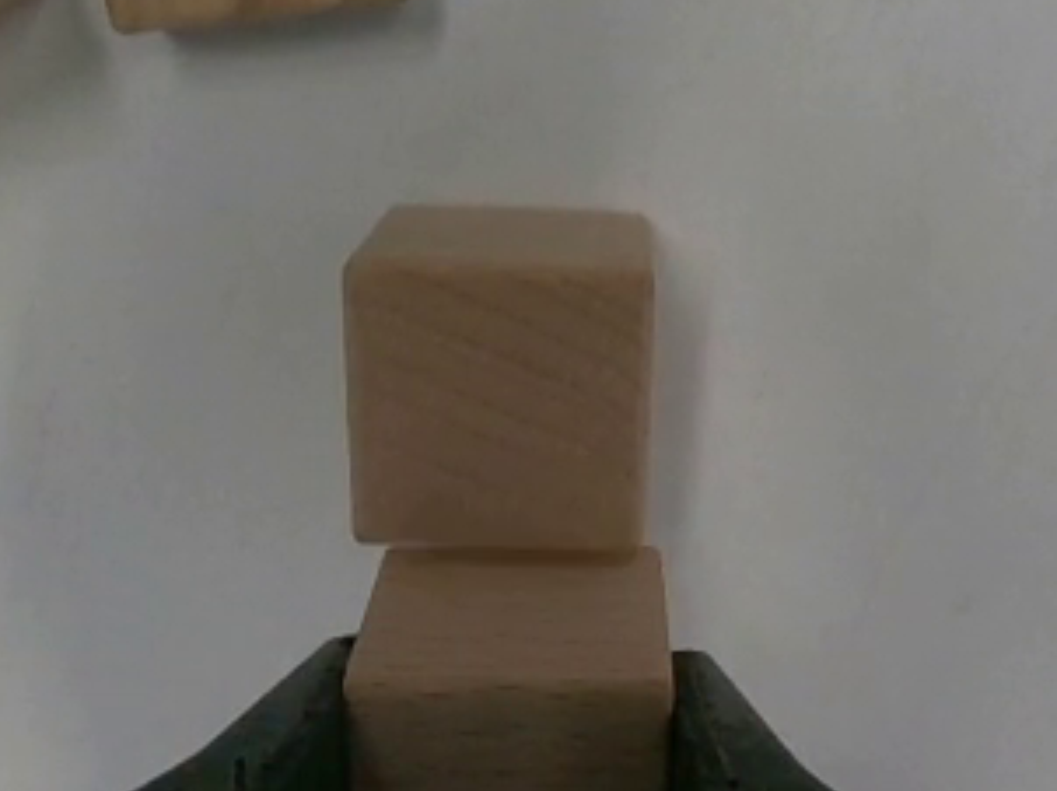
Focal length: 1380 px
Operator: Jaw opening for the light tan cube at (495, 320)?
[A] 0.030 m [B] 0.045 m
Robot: A
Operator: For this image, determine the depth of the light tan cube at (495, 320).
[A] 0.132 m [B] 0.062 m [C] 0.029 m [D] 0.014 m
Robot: A
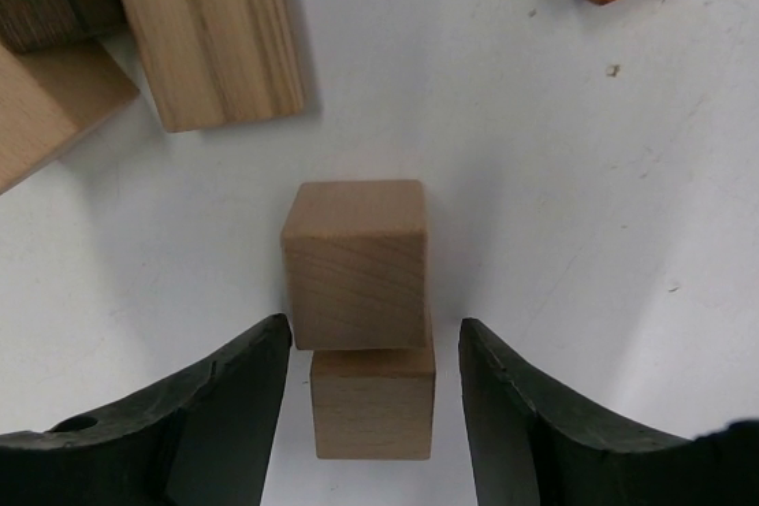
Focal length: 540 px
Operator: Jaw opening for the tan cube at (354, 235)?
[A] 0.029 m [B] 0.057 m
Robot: A
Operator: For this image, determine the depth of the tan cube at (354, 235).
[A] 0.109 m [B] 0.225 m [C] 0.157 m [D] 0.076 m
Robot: A
